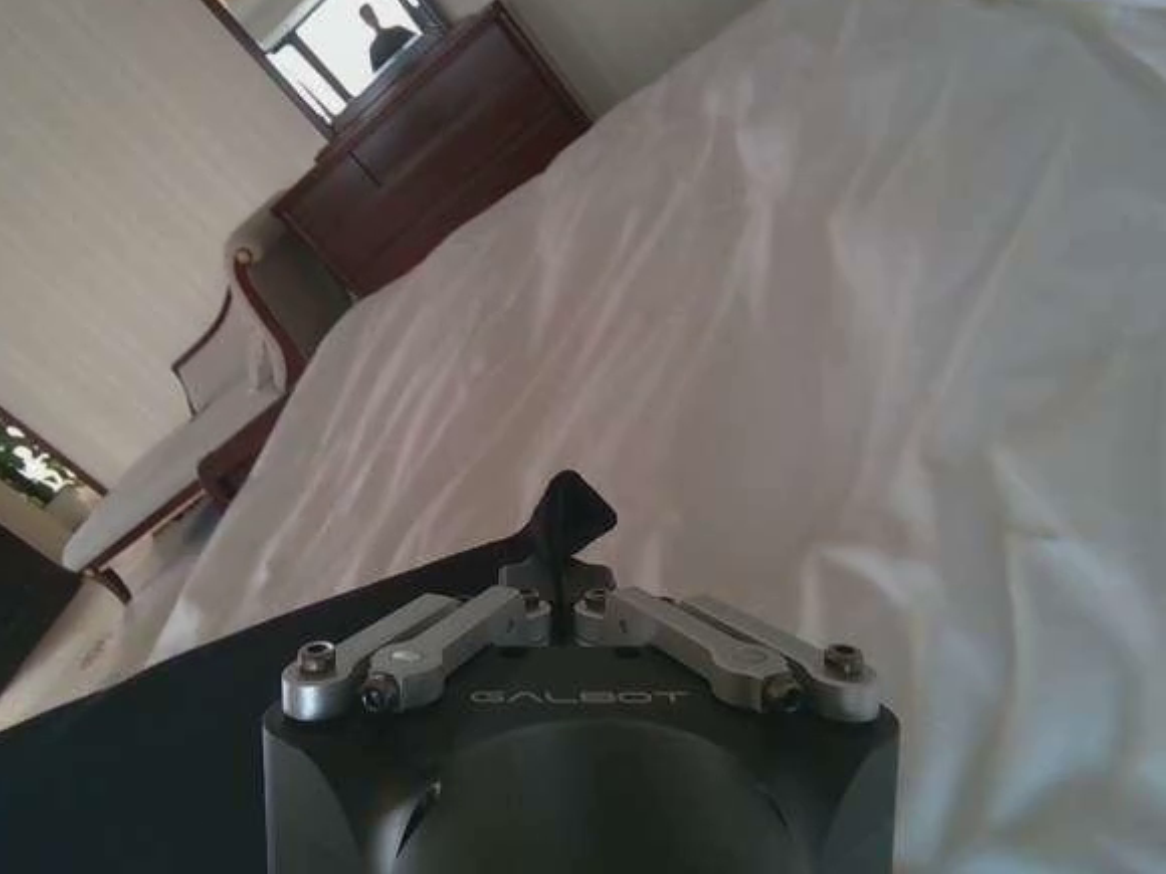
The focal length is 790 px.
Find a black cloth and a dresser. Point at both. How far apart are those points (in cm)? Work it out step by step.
Black cloth: at (391, 39), depth ≈ 311.5 cm
Dresser: at (471, 121), depth ≈ 283.9 cm
Difference in the image plane ≈ 54.6 cm
Depth difference = 311.5 - 283.9 = 27.6 cm
Straight-line distance = √(difference in the image plane² + depth difference²) = √(54.6² + 27.6²) = 61.2 cm
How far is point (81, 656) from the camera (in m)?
3.60
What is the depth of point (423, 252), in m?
3.04
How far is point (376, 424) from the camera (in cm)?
100.1
